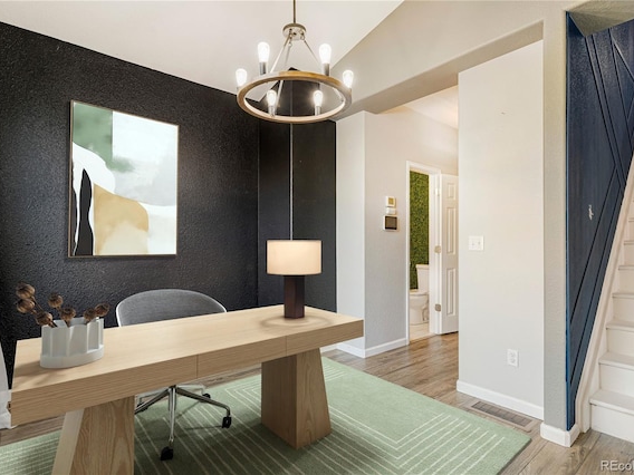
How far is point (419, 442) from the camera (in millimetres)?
2006

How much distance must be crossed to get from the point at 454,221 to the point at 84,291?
4054 mm

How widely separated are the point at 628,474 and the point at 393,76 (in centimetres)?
295

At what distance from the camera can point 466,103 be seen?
2701 millimetres

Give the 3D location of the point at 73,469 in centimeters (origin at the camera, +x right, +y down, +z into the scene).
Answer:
(-90, 86, 129)

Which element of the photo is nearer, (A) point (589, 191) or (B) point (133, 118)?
(A) point (589, 191)

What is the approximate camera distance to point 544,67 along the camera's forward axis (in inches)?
83.1

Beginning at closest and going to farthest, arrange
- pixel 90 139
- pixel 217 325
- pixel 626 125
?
pixel 217 325 → pixel 90 139 → pixel 626 125

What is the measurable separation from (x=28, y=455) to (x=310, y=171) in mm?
2908

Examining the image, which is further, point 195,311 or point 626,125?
point 626,125

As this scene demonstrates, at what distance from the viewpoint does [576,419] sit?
208 centimetres

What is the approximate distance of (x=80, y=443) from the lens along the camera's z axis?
4.28 feet

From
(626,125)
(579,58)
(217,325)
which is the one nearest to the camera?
(217,325)

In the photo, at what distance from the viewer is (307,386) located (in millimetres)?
1950

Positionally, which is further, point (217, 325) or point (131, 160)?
point (131, 160)

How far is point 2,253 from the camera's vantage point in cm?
236

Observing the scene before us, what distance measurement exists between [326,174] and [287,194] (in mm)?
587

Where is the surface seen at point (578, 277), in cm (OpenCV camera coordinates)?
(160, 24, 215)

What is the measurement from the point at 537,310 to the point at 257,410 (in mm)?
1971

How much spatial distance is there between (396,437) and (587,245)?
175 centimetres

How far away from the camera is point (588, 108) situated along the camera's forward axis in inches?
92.9

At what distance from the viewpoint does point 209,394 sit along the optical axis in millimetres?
2575

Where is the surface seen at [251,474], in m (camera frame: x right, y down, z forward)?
(-0.32, 1.17, 1.74)
